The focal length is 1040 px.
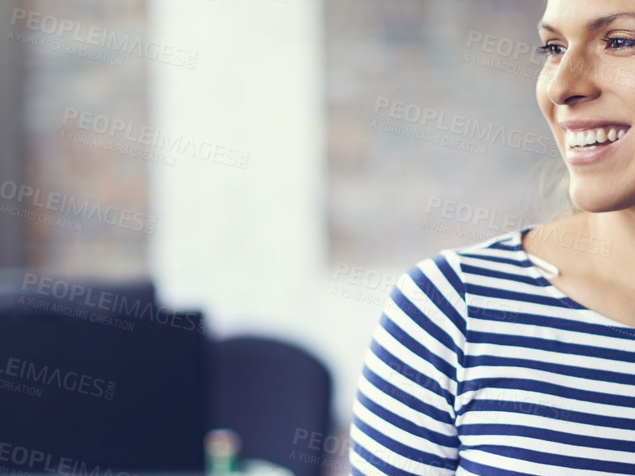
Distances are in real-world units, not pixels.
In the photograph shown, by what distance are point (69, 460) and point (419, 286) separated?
1.25 metres

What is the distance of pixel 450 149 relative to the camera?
3788 mm

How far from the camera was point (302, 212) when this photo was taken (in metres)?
3.88

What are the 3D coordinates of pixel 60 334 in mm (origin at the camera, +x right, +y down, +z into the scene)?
(-500, 192, 2143)

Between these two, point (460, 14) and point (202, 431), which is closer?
point (202, 431)

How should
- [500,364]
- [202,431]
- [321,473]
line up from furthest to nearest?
[321,473] → [202,431] → [500,364]

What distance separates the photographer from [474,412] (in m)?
1.06

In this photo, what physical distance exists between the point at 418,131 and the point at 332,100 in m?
0.33

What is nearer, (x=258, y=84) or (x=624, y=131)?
(x=624, y=131)

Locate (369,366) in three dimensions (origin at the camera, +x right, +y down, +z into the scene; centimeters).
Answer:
(6, 14, 110)

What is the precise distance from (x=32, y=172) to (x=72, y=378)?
2077mm

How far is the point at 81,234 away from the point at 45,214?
6.1 inches

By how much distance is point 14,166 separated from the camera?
4047 millimetres

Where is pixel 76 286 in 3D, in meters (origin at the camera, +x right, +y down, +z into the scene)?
(-0.49, 0.10, 2.22)

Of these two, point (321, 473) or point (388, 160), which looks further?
point (388, 160)

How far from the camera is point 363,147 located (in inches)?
151

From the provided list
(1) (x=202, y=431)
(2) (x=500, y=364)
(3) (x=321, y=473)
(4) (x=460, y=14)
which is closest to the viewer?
(2) (x=500, y=364)

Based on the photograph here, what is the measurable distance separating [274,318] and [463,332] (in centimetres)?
282

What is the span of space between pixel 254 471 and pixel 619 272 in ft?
5.20

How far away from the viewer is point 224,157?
155 inches

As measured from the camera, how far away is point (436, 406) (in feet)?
3.48

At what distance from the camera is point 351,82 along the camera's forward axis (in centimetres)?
384

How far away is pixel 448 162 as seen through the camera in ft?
12.4
